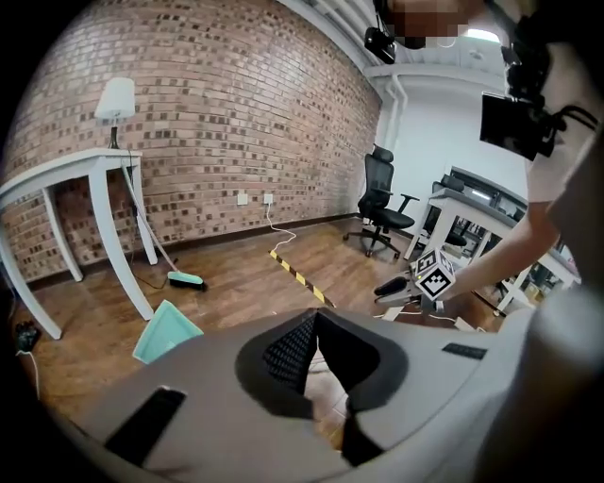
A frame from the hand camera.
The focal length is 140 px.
Input: Looking at this photo, what's the depth of the spot at column 318, row 145?
Output: About 1.39 m
Input: Checking: how far is the spot at column 340, row 106 from my camera right now?
Output: About 1.31 m
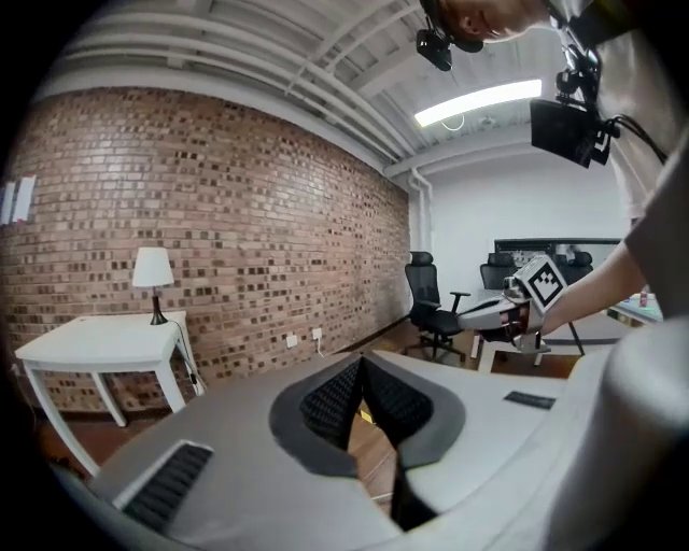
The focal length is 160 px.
Input: Looking at this photo, what's the depth of the spot at column 222, row 327?
Output: About 0.86 m
Input: Checking: how far is the spot at column 283, row 307 from my camera right now?
Output: About 1.19 m
